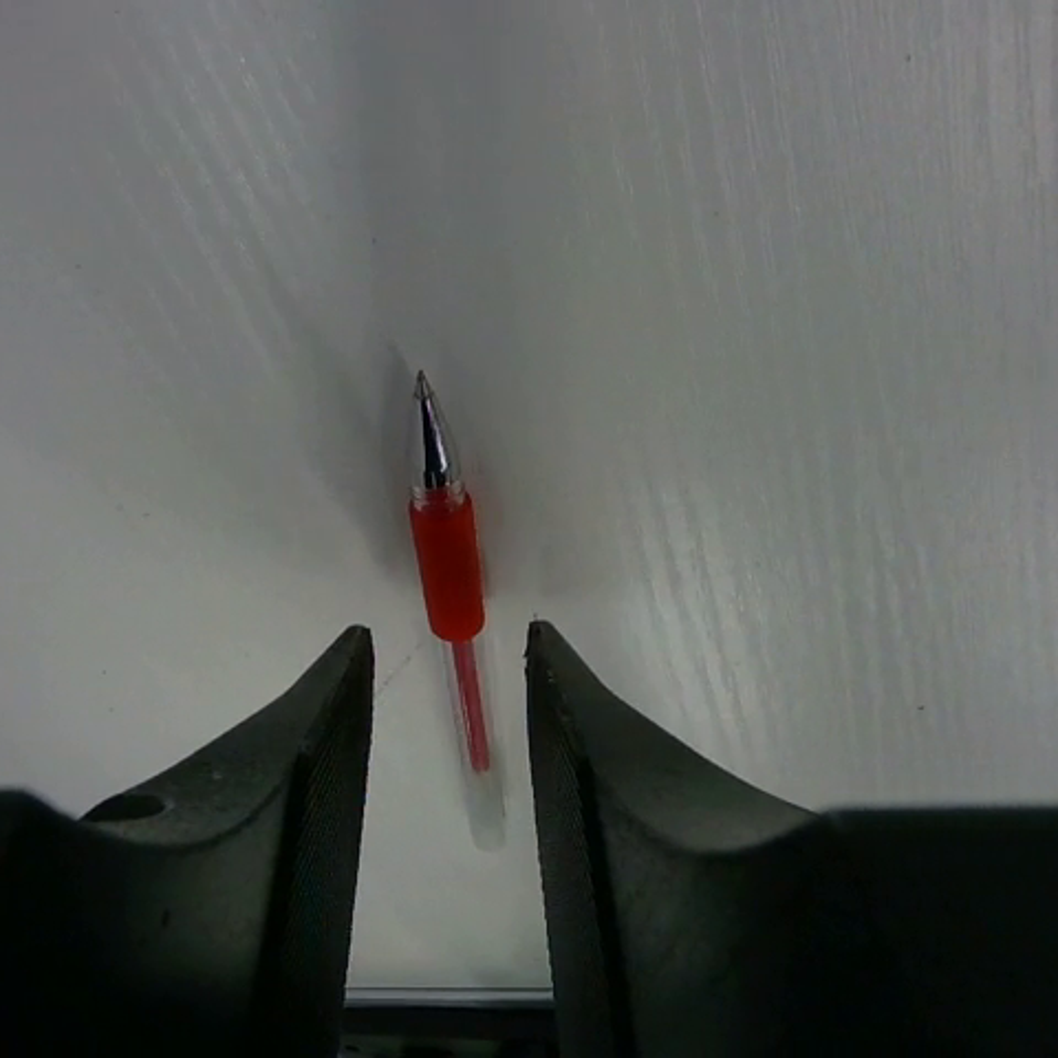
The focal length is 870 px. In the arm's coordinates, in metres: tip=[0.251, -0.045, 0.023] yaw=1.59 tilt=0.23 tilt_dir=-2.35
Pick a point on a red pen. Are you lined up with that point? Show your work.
Red pen: pixel (444, 508)
Where the gripper would land: (452, 602)
Error right in the picture ≈ -0.002 m
Error up in the picture ≈ 0.020 m
Picture right, in the arm's axes = (cos(yaw), sin(yaw)) = (cos(1.59), sin(1.59)) = (-0.019, 1.000)
Picture up, in the arm's axes = (-sin(yaw), cos(yaw)) = (-1.000, -0.019)
Move = error right · picture right + error up · picture up = -0.002 · (-0.019, 1.000) + 0.020 · (-1.000, -0.019) = (-0.020, -0.002) m
Target = tip + move = (0.251, -0.045) + (-0.020, -0.002) = (0.231, -0.047) m
Length of the move = √((-0.020)² + (-0.002)²) = 0.02010 m
Lined up (within 0.02 m)? 0.02010 ≥ 0.02, so no
